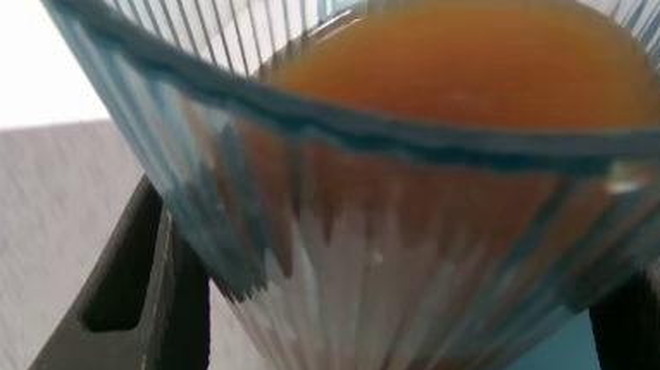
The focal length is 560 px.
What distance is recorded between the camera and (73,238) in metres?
0.375

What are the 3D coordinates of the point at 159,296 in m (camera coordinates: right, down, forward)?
(-0.025, 0.016, 0.082)

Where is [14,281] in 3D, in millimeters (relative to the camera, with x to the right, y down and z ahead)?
(-205, 63, 368)

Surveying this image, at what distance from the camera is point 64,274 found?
36.1 centimetres

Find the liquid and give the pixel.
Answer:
(467,52)

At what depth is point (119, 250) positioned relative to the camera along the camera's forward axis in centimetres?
8.9

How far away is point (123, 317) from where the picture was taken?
0.274ft

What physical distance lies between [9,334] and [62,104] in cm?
17.8

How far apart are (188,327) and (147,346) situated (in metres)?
0.012

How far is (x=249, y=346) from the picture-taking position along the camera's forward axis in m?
0.303

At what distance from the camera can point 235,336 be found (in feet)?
1.008

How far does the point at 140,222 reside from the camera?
94 mm

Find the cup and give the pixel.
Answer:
[390,207]

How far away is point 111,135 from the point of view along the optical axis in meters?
0.420
